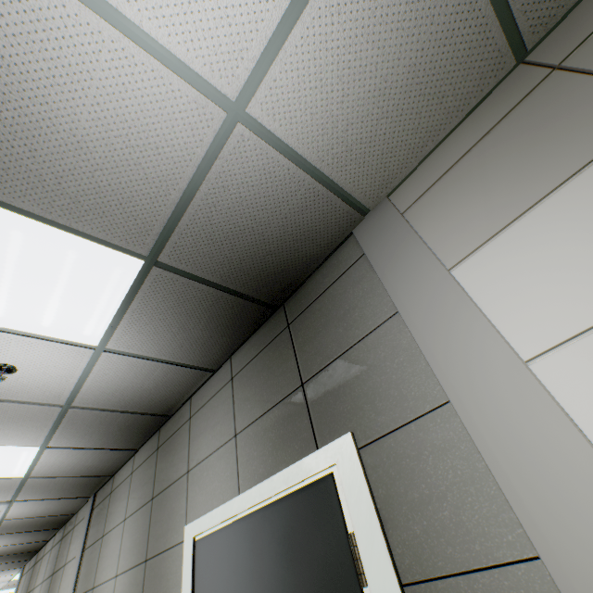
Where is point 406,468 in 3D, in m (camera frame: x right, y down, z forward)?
(0.46, 0.72, 1.25)

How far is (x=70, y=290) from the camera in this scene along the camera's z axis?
6.10 feet

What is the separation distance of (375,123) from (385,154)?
18 centimetres

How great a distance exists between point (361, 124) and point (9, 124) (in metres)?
1.54

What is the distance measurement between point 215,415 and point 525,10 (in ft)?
10.4

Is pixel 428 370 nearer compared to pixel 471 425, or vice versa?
pixel 471 425

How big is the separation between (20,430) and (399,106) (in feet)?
13.7

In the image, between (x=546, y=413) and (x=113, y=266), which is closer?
(x=546, y=413)

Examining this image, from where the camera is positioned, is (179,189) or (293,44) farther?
(179,189)

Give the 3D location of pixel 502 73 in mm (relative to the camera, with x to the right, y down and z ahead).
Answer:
(1015, -1097, 1460)

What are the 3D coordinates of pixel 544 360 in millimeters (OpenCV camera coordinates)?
(850, 221, 1017)

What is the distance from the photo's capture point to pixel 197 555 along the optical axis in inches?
84.0

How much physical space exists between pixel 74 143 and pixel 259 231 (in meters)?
0.95

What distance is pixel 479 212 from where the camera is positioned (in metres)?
1.37

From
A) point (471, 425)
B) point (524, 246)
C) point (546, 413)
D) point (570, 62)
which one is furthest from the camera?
point (570, 62)

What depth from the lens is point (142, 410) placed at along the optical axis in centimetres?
310

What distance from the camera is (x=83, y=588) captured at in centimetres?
374

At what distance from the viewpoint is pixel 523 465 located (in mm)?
949

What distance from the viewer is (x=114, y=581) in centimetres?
312

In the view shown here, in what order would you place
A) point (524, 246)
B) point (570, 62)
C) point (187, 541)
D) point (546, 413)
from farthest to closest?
point (187, 541) → point (570, 62) → point (524, 246) → point (546, 413)

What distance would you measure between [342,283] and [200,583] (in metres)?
2.24

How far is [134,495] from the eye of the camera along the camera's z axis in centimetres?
346

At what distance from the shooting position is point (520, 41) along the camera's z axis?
1.39 m
